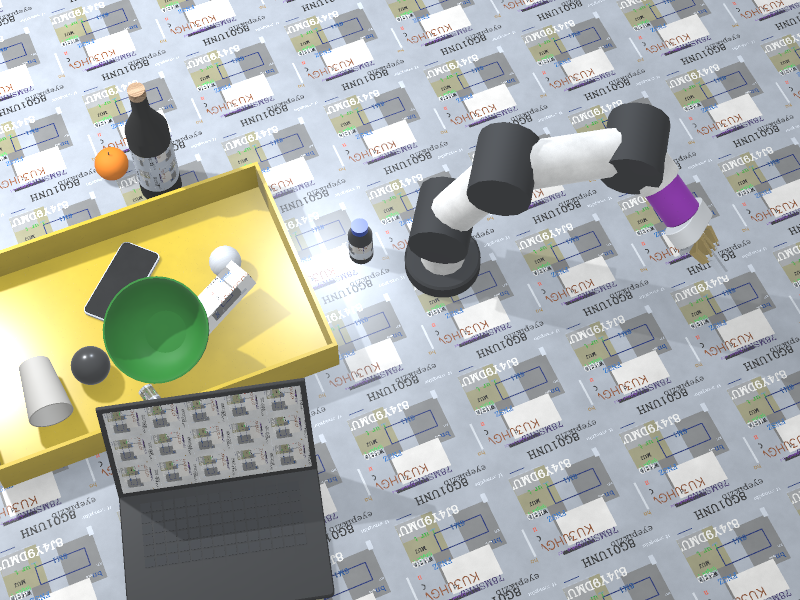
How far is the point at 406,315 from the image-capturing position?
2.84m

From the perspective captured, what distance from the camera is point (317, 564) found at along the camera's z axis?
261.6 cm

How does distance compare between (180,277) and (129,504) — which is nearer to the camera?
(129,504)

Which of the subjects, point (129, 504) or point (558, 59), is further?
point (558, 59)

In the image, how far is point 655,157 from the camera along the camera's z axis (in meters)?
2.58

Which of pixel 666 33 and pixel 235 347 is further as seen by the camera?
pixel 666 33

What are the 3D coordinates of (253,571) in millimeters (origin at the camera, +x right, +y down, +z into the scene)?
(-237, 438, 2611)

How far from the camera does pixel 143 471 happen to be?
2.64m

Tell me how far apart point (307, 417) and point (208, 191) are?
20.77 inches

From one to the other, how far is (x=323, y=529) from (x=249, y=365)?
13.07 inches

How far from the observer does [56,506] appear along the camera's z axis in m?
2.68

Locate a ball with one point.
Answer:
(90, 365)

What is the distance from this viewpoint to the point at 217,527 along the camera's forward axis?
8.683 ft

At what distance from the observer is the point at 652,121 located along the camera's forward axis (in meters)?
2.60

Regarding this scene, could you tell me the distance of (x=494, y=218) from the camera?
9.627ft

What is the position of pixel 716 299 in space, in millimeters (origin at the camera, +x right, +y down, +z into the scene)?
(558, -1, 2850)

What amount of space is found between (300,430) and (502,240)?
1.801 feet

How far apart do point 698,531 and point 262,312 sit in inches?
32.95
